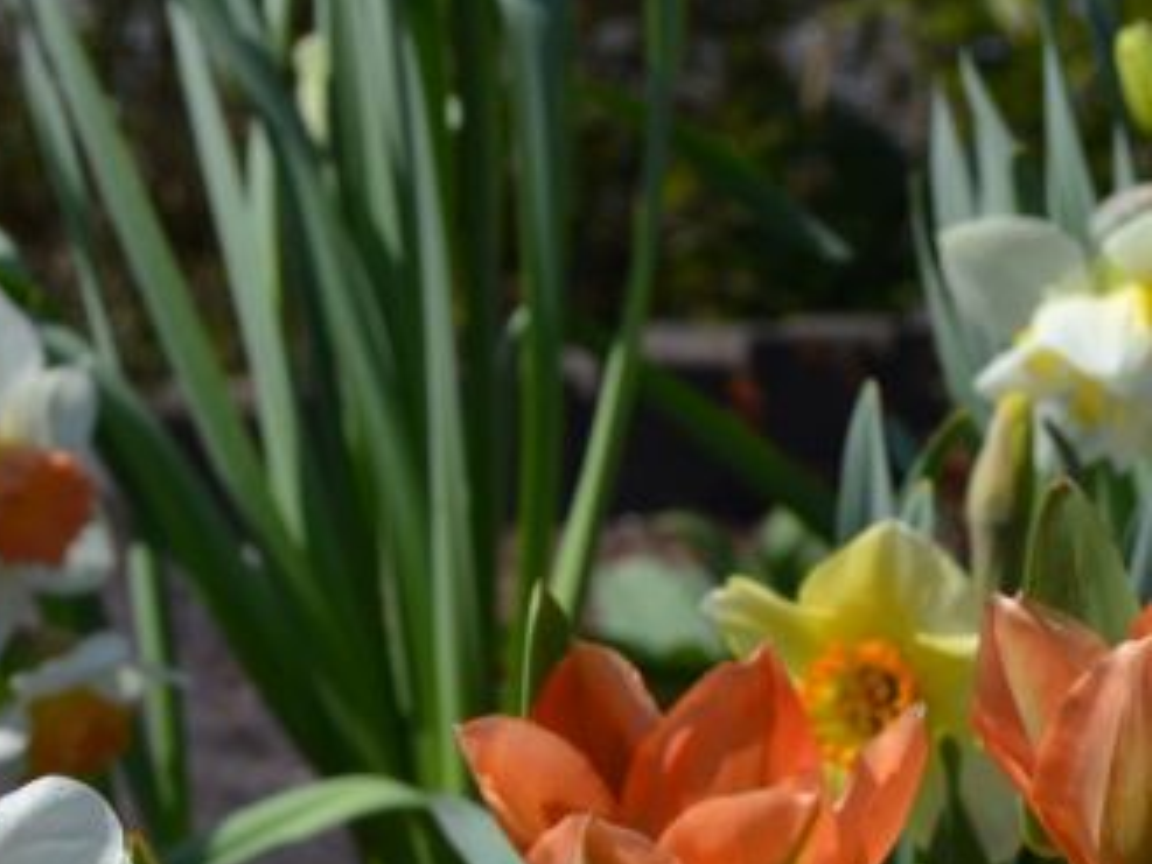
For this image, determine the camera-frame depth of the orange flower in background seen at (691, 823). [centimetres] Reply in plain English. Looking through the camera, the orange flower in background seen at (691, 823) is about 67.0 cm away.
